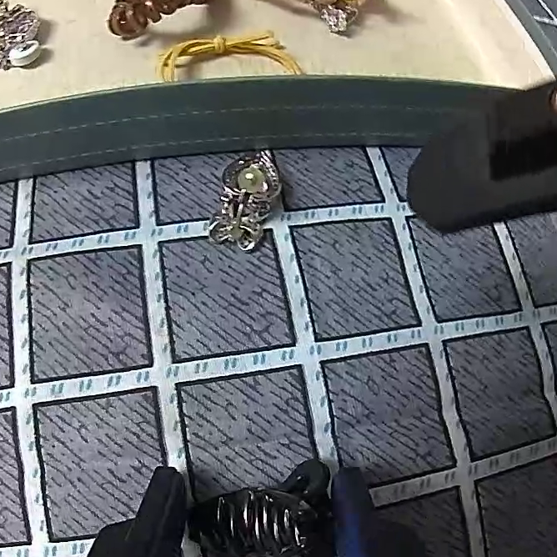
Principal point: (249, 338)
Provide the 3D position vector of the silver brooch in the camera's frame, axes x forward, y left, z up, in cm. (15.5, 0.5, 4.6)
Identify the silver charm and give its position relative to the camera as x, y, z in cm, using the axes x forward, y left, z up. (16.0, 9.9, 12.0)
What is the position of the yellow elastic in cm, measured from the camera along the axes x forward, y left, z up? (17.2, 1.2, 11.2)
